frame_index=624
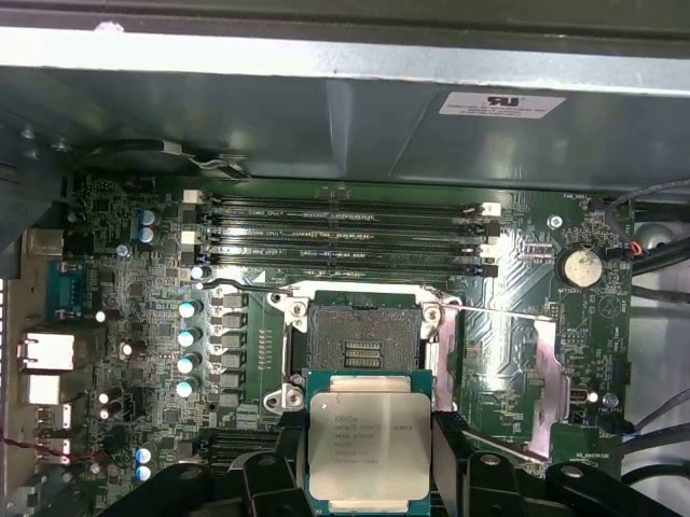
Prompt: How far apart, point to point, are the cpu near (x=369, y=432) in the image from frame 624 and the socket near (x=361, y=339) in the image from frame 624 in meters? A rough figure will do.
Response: They're about 0.08 m apart.

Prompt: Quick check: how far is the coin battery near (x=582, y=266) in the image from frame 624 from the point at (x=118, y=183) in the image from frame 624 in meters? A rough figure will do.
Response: Straight line: 0.25 m.

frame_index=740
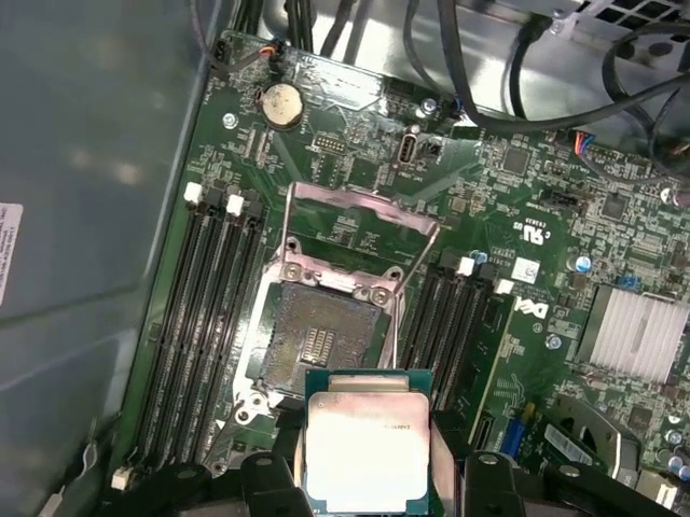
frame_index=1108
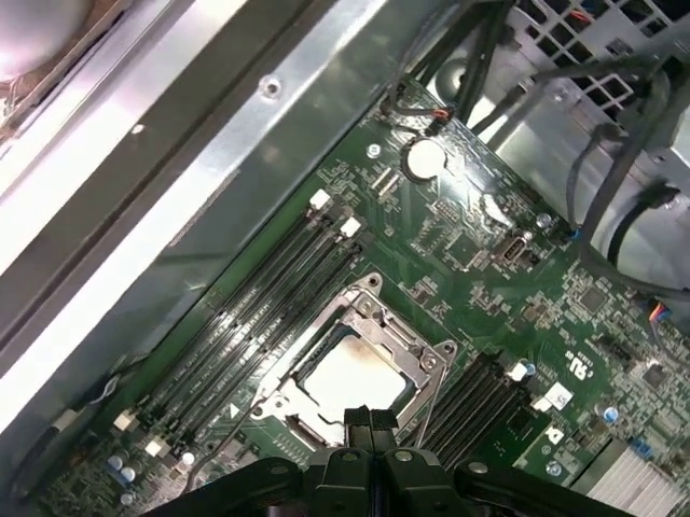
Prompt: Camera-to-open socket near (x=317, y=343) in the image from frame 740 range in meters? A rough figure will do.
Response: The depth is 0.22 m.

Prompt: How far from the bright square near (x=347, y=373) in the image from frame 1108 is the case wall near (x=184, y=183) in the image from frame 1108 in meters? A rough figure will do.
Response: My estimate is 0.17 m.

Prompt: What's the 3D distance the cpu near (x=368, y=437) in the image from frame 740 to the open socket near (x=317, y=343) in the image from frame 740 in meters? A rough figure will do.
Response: About 0.08 m, straight-line.

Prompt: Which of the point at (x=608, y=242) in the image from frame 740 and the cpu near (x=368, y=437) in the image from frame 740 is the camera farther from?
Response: I'd go with the point at (x=608, y=242) in the image from frame 740.

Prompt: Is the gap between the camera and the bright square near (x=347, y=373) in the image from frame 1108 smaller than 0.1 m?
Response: no

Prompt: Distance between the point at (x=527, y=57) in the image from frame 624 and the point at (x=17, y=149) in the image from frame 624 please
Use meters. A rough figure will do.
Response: 0.17 m or so.

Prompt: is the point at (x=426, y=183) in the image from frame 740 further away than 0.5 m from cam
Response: no

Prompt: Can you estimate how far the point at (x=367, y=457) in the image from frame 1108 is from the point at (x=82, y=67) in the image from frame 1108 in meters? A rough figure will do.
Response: It comes to 0.27 m.

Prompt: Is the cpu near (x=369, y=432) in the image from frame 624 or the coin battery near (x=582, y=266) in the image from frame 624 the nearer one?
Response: That would be the cpu.

